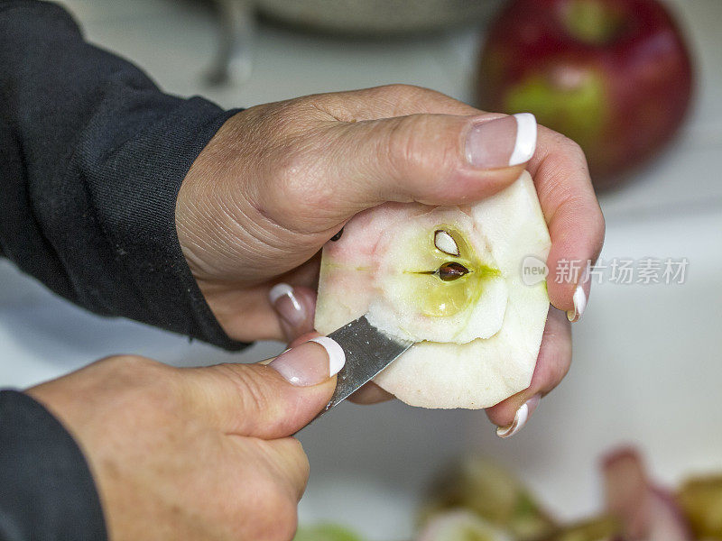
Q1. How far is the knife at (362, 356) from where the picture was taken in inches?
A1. I'd say 12.3 inches.

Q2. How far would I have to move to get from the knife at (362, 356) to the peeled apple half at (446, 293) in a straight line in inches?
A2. approx 1.2 inches

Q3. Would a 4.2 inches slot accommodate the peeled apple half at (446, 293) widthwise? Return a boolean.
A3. true

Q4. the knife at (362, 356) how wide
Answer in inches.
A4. Maybe 0.7 inches.

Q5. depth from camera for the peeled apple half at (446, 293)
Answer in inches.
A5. 12.7 inches.

